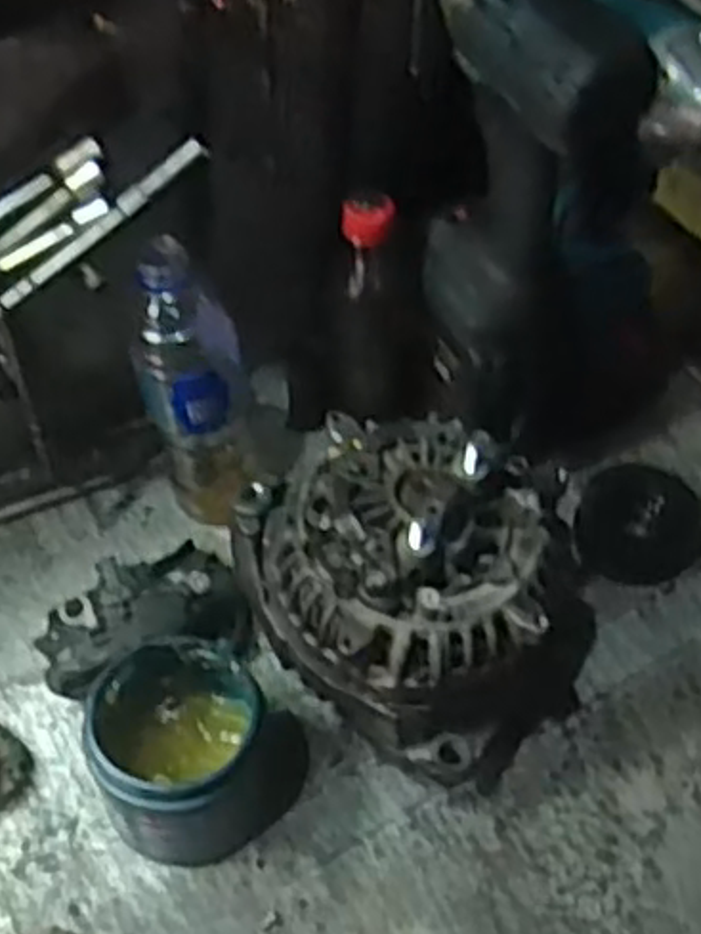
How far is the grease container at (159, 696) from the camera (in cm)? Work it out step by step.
Endpoints: (173, 638), (173, 866)
Actual span ≈ 12.3 cm
Span in pixels = 866 − 638 = 228 px
Focal length ≈ 1140 px
Distance from the camera = focal length × actual span ÷ span in pixels = 1140 × 12.3 ÷ 228 = 61.5 cm
